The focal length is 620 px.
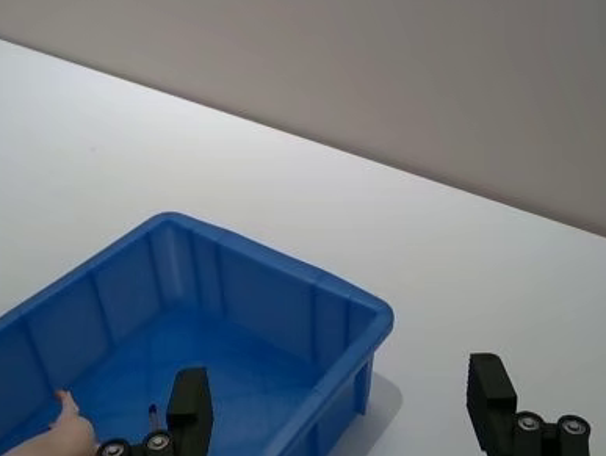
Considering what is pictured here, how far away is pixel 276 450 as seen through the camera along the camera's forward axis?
27.4 cm

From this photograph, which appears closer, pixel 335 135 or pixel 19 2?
pixel 335 135

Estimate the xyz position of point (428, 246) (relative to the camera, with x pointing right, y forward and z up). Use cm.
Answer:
(10.3, 50.5, -1.5)

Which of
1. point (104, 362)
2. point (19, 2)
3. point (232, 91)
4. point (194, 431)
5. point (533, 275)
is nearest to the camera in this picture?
point (194, 431)

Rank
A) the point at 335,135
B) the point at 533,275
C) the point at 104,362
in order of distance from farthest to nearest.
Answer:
1. the point at 335,135
2. the point at 533,275
3. the point at 104,362

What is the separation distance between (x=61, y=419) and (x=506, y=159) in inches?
15.95

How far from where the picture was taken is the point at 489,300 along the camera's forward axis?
451 millimetres

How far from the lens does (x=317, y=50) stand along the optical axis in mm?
604

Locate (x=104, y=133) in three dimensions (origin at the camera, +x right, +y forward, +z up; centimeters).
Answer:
(-21.4, 66.8, 10.1)

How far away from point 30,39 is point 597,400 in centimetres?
85.7

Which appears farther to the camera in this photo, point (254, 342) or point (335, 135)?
point (335, 135)

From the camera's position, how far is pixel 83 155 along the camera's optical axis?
63.3 cm

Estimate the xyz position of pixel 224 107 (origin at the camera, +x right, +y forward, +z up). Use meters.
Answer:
(-0.090, 0.714, 0.139)

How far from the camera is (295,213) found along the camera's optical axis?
1.789ft

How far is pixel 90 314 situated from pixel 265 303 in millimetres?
108

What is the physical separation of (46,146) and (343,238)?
0.342 meters

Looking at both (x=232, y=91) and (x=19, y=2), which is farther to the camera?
(x=19, y=2)

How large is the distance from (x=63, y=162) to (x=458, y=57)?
1.290 feet

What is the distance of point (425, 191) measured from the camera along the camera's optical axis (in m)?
0.569

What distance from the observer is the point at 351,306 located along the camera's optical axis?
352 millimetres

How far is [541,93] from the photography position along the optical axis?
490 mm

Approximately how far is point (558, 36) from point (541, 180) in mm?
125

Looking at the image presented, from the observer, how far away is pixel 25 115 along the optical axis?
2.315 feet
